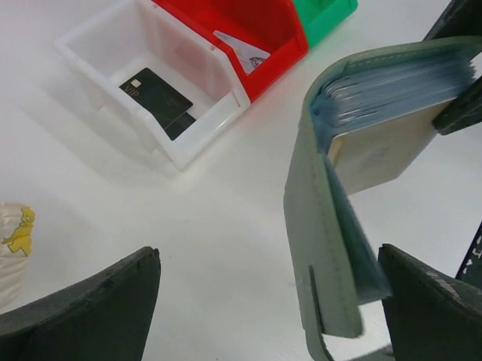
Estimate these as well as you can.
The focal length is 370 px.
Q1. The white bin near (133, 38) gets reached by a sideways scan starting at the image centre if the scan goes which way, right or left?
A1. Left

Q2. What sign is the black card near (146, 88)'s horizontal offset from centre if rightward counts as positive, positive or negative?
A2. Negative

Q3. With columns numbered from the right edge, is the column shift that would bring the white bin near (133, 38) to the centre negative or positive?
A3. Negative

